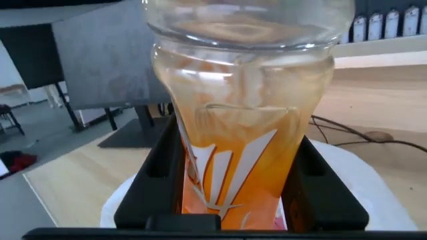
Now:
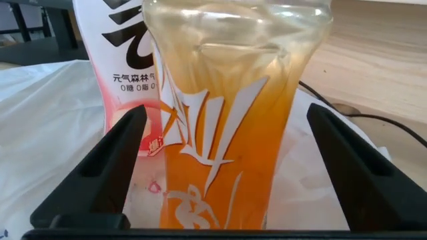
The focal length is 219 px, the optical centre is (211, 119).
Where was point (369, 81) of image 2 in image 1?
[393, 109]
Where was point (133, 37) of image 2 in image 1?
hidden
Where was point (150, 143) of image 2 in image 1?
hidden
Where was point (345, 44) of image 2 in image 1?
[362, 85]
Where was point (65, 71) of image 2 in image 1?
hidden
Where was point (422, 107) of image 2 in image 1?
out of view
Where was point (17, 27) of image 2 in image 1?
[104, 112]
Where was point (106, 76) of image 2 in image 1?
hidden
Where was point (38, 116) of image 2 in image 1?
hidden
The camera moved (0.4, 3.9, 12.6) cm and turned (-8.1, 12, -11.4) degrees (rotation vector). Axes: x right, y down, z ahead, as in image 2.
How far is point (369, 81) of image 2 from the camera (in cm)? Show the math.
In image 1: (393, 109)
Lens distortion: small
Without the rotation = (393, 109) rotated by (8.1, -12, 11.4) degrees = (328, 109)
Shift in x = 328 - 369 = -41 px
Pixels from centre = 328 - 211 = 117 px
Depth = (focal length * move right - pixels from centre * move ahead) / shift = (219 * 0.4 - 117 * 12.6) / (-41) = (87.6 - 1474.2) / (-41) = -1386.6 / (-41) = 33.8 cm
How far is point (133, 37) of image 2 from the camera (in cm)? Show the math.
In image 1: hidden, so can't triangulate
Depth ≈ 12.3 cm
